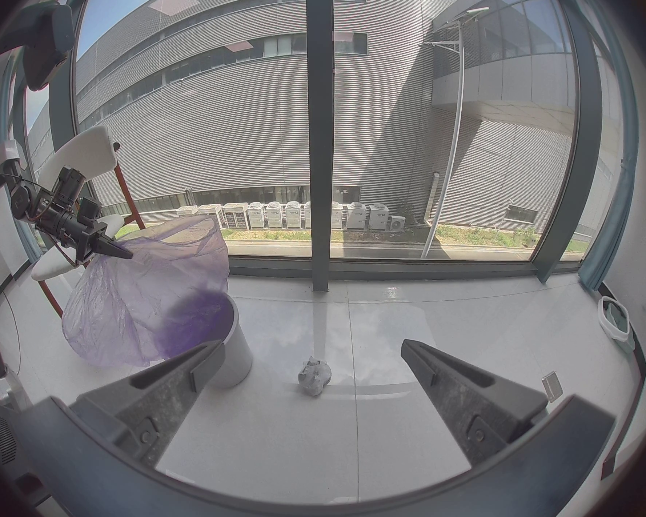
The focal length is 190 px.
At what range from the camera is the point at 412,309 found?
0.72 meters

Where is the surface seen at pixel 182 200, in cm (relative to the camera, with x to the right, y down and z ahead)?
(-68.3, -28.0, 75.7)

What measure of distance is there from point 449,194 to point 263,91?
83.9 centimetres

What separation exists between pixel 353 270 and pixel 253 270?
1.525 ft

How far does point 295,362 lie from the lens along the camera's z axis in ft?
1.82

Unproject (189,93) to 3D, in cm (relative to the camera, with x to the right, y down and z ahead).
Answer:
(-50.8, -63.4, 46.7)

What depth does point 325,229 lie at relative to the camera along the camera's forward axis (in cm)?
62.4

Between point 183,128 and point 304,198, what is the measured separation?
1.968 ft

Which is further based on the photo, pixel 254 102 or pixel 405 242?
pixel 405 242

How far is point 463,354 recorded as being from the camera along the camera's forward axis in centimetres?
55.0

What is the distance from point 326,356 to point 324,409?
0.17 m

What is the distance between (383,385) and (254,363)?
40.4cm

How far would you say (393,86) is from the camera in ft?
1.60

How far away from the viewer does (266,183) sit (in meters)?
0.70

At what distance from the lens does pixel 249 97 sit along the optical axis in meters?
0.51

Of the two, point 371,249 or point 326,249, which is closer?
point 326,249

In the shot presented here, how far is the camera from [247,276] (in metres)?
0.87

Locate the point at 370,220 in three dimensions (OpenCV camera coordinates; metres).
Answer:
(0.206, -0.165, 0.804)

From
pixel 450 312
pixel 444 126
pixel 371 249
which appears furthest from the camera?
pixel 371 249

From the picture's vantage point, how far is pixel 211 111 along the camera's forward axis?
1.719ft

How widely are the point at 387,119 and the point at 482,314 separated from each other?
890 millimetres

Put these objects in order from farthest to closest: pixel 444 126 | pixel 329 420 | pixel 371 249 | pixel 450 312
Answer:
1. pixel 371 249
2. pixel 450 312
3. pixel 444 126
4. pixel 329 420

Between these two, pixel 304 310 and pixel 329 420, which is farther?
pixel 304 310
